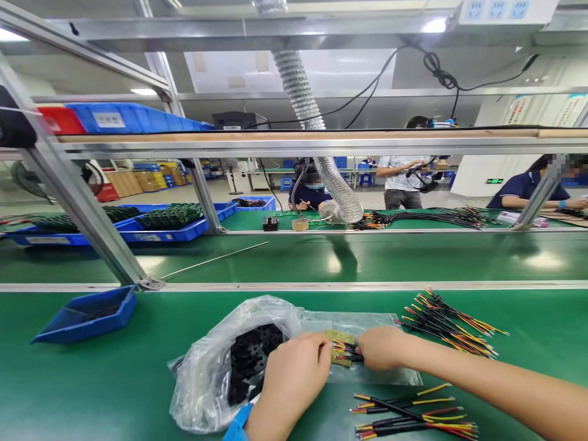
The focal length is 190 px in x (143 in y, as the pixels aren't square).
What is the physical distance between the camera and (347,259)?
0.793 meters

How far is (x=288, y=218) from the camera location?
1287mm

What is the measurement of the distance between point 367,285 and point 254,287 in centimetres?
32.9

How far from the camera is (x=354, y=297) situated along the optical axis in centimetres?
50.3

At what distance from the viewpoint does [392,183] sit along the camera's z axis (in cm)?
170.8

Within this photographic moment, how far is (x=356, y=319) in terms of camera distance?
1.416ft

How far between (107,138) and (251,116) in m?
0.332

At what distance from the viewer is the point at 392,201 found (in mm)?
1750

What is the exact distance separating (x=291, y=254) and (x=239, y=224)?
2.103 feet

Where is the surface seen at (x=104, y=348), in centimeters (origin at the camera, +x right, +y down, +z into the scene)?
(-41.4, 37.7, 49.5)

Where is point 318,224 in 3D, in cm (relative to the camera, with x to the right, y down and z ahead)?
(14.1, 2.8, 104.3)

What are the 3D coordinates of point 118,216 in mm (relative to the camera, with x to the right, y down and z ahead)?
(-973, -29, 1258)

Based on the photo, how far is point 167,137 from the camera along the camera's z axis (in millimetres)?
426

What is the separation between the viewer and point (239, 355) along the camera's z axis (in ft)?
1.236

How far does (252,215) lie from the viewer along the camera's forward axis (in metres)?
1.414
